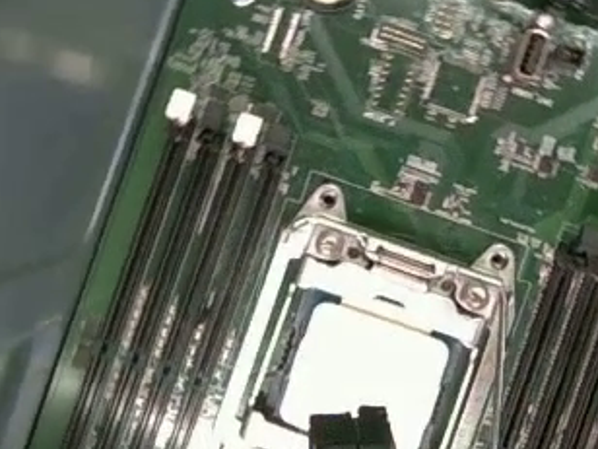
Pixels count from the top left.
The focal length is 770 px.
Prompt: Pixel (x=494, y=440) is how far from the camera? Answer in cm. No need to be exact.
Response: About 24 cm

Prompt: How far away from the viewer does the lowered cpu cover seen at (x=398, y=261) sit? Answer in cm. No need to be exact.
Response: About 23 cm

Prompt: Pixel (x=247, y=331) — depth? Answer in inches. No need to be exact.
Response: About 9 in

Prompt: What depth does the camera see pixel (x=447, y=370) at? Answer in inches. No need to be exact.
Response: About 9 in

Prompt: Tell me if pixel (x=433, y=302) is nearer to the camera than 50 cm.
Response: Yes

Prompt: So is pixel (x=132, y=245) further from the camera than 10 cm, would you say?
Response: Yes

